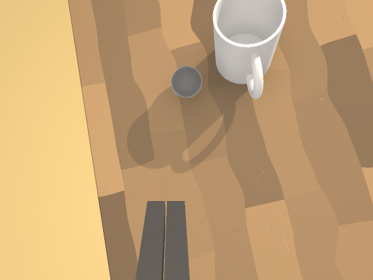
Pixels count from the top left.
Roughly how far is the ball at (186,81) from the mug at (247,24) in the actual scene, in mm? -> 108mm
How much distance separates the camera from the ball at (186,81), in mm? -> About 361mm from the camera.
If you measured from the camera, would the point at (68,169) or the point at (204,252) be closer? -> The point at (204,252), it seems.
Which object has the greater depth, the point at (307,56) or the point at (52,5)? -> The point at (52,5) is more distant.
What's the spatial distance between the point at (204,252) and the point at (307,56), in mm? -> Just about 277mm.
Can you tell if the mug at (247,24) is more than 710mm away from the camera? -> no
